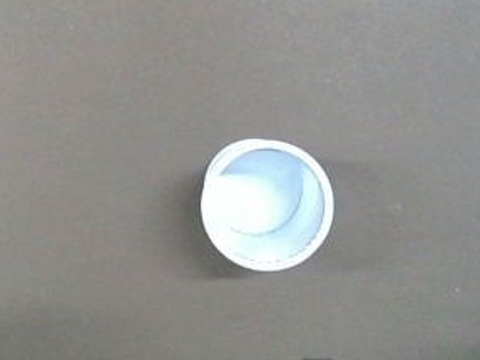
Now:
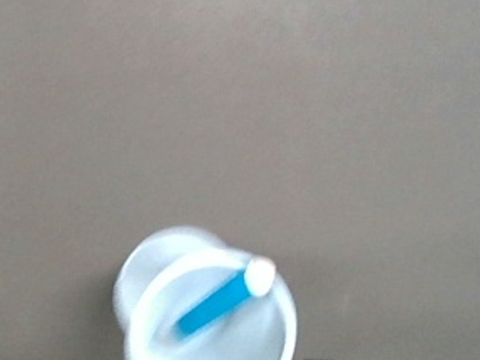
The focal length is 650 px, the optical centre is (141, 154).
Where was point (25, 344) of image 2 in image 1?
[133, 226]
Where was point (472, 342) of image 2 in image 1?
out of view
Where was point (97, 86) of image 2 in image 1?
[188, 26]
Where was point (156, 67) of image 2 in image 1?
[235, 10]
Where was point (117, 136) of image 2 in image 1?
[204, 65]
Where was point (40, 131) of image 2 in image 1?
[144, 62]
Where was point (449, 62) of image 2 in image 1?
out of view
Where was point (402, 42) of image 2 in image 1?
out of view
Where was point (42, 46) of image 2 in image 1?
out of view
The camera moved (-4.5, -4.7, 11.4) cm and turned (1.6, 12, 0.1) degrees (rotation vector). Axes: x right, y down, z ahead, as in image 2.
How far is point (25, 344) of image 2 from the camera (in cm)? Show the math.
Same point in image 1: (133, 226)
Lens distortion: small
Without the rotation = (133, 226) rotated by (-1.6, -12, -0.1) degrees = (-6, 247)
Shift in y = 247 − 344 = -97 px
Pixels from centre = 247 − 154 = 93 px
Depth = (focal length × move down − pixels from centre × move ahead) ÷ shift = (650 × (-4.7) − 93 × 11.4) ÷ (-97) = (-3055 − 1060.2) ÷ (-97) = -4115.2 ÷ (-97) = 42.4 cm
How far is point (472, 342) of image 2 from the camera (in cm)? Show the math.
Same point in image 1: out of view, so can't triangulate
Estimated depth ≈ 46.1 cm
